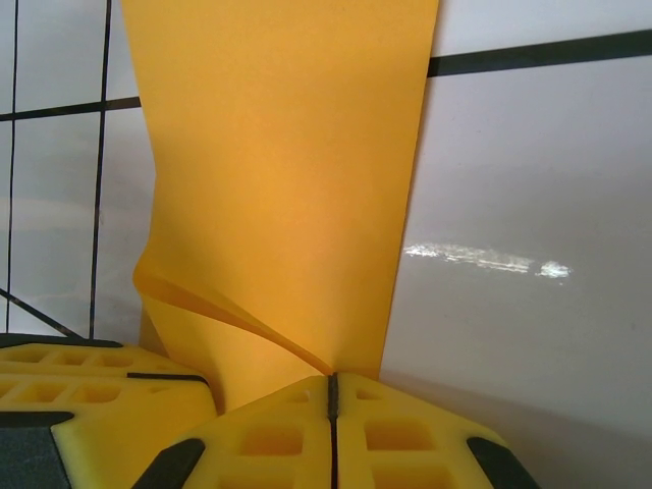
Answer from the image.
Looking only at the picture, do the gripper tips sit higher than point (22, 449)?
Yes
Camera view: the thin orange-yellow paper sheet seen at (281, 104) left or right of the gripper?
Left
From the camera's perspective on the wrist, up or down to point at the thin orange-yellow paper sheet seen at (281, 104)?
Up
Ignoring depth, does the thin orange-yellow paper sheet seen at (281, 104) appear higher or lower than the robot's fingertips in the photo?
Higher
